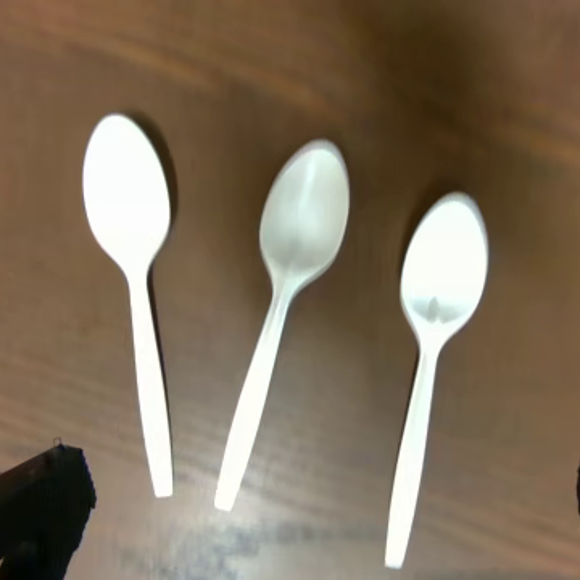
Query: Can you see if the white plastic spoon at [447, 255] is left of the fingertips? (yes/no)
Result: No.
Query: How far must the end effector move forward until its tips are level with the white plastic spoon at [447, 255]? Round it.
Result: 15 cm.
